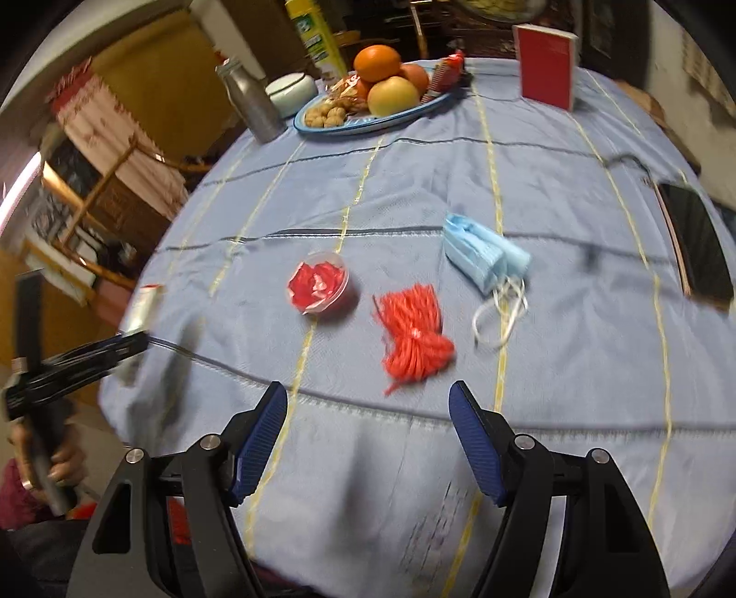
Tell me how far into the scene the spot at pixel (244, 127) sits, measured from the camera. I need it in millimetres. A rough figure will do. 1638
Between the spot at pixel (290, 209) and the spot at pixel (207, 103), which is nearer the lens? spot at pixel (290, 209)
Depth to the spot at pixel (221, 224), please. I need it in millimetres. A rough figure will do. 371
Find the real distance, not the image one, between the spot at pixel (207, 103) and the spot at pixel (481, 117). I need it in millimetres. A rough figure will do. 2305
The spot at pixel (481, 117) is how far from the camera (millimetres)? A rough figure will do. 318
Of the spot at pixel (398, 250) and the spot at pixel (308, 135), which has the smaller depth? spot at pixel (398, 250)
